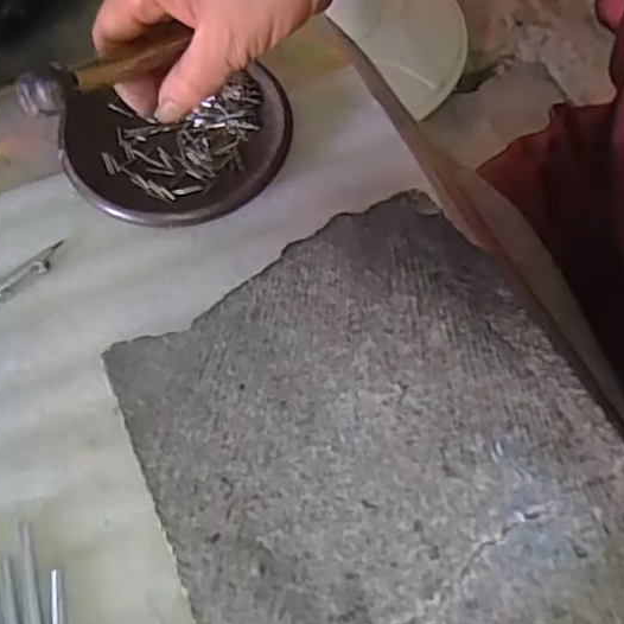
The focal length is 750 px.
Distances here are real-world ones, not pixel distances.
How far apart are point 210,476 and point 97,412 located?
83mm

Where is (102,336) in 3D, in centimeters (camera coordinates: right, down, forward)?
(-9.3, 1.0, 33.1)

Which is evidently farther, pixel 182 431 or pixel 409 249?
pixel 409 249

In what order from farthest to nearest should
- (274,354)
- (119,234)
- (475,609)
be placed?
(119,234), (274,354), (475,609)

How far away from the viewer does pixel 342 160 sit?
37.3 cm

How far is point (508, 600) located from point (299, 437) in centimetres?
7.7

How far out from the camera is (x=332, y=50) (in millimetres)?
402

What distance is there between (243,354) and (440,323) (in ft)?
0.24

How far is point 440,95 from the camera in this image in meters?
1.05

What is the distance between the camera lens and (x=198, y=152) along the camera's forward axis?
0.37 meters

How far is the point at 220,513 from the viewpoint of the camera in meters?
0.26

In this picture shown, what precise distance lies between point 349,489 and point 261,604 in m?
0.04

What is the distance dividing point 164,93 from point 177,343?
0.12m

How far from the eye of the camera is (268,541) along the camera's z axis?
0.25 meters

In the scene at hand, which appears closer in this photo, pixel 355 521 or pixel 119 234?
pixel 355 521

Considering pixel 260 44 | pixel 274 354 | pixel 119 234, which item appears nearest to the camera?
pixel 274 354

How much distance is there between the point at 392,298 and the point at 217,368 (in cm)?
7.0

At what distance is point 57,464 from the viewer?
1.024 feet

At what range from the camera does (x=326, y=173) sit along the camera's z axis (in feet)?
1.21

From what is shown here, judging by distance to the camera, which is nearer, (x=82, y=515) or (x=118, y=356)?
(x=118, y=356)

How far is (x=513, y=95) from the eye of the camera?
110.9 cm

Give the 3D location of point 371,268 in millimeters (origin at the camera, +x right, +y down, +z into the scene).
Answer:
(22, -17, 294)

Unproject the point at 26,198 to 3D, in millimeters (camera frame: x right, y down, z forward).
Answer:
(-142, -55, 358)
